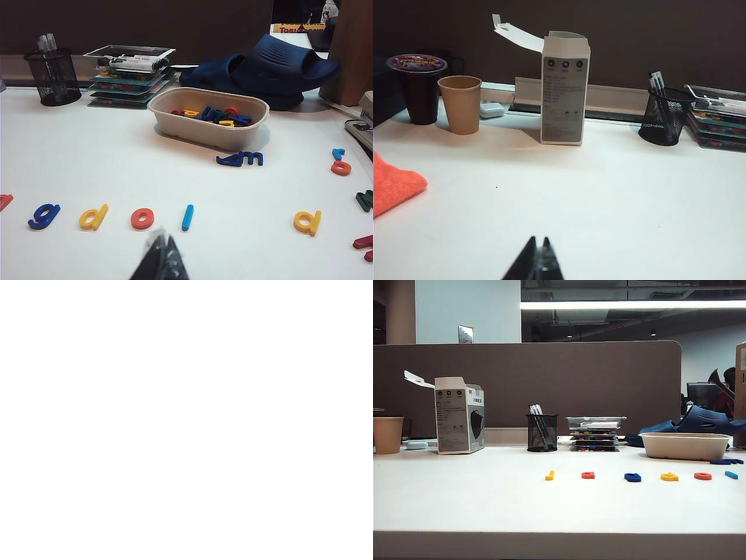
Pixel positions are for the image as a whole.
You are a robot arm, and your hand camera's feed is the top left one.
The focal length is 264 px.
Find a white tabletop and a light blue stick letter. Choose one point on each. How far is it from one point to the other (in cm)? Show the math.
White tabletop: at (87, 157), depth: about 39.2 cm
Light blue stick letter: at (187, 217), depth: about 28.1 cm
Offset in the image plane: about 15.9 cm
Depth offset = 39.2 - 28.1 = 11.1 cm
Total distance = sqrt(offset in the image plane^2 + depth offset^2) = sqrt(15.9^2 + 11.1^2) = 19.4 cm
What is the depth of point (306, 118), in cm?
47.0
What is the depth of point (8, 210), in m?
0.306
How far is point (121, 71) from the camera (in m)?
0.563
